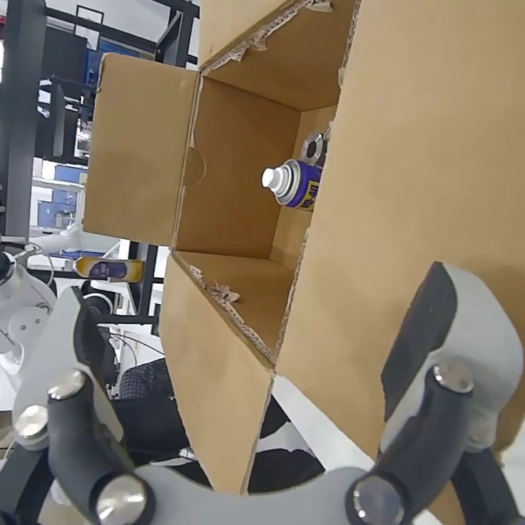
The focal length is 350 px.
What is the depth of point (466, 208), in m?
0.12
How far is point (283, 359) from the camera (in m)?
0.21
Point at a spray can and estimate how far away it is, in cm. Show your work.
Location: (294, 182)
Endpoints: (283, 204), (297, 160)
Span in the image = sqrt((297 - 283)^2 + (204 - 160)^2) = 46 px
Physical span: about 4.3 cm
Distance from the camera = focal length * physical span / span in the image = 350 * 4.3 / 46 = 32.7 cm
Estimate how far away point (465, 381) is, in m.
0.07
